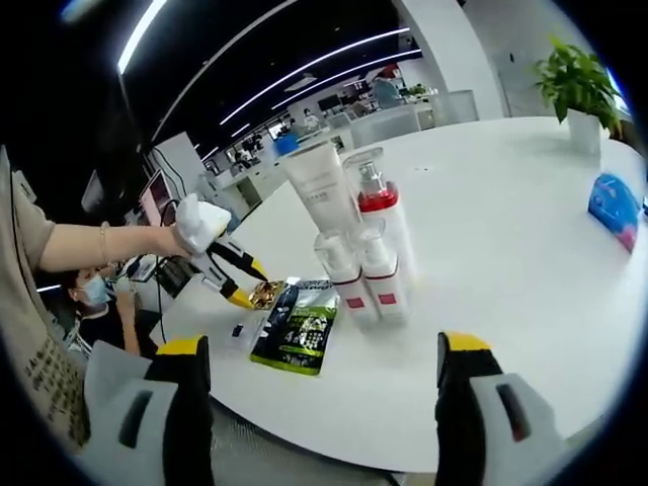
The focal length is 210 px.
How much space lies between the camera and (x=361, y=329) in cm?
22.7

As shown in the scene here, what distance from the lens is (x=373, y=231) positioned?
0.162m

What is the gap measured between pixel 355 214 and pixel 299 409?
0.214 meters

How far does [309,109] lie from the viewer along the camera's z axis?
4.837 m

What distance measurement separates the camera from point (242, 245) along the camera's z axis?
627 millimetres

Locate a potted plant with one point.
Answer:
(577, 87)

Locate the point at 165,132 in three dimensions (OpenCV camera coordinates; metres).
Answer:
(-3.298, -2.324, 3.126)

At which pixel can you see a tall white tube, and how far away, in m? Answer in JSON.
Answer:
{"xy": [322, 187], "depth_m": 0.202}

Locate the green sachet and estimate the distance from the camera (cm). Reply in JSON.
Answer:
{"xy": [300, 324], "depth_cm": 26.9}

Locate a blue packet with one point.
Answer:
(615,209)

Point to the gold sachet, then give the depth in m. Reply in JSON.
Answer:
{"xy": [266, 294], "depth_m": 0.363}

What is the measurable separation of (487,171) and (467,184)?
0.088 m

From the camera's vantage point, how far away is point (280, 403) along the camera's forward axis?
7.21 inches

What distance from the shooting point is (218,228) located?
278 millimetres

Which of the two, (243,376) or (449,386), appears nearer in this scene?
(449,386)

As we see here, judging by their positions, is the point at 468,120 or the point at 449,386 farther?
the point at 468,120

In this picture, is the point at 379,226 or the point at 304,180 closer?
the point at 379,226

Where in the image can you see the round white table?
(505, 254)

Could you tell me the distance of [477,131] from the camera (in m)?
0.597

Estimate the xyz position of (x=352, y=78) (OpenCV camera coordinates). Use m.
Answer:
(0.749, -4.005, 4.033)

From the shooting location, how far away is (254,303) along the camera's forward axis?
0.353 meters

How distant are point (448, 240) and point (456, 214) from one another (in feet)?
0.231

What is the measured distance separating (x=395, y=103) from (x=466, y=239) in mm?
3972
